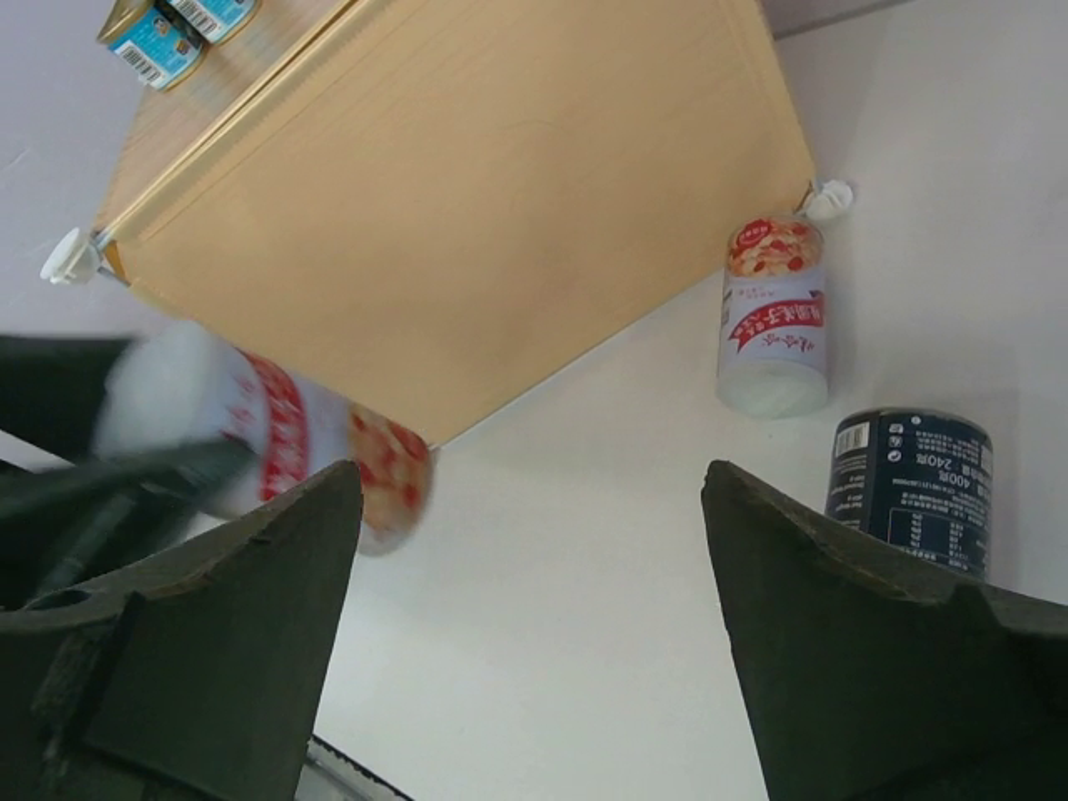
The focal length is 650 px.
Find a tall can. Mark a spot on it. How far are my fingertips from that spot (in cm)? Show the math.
Where the fingertips would meet: pixel (531, 474), depth ≈ 14.9 cm
Tall can: pixel (773, 326), depth ≈ 39.0 cm
Forward = object depth − fingertip depth = 39.0 − 14.9 = 24.1 cm
Right of the fingertips ≈ 14.2 cm
Down from the fingertips ≈ -6.1 cm
Distance = √(forward² + right² + down²) = √(24.1² + 14.2² + (-6.1)²) = 28.6 cm
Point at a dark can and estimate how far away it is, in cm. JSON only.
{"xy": [910, 468], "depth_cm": 30.1}
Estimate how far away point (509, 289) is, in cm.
47.5
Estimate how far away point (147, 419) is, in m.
0.223
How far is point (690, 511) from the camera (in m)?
0.431
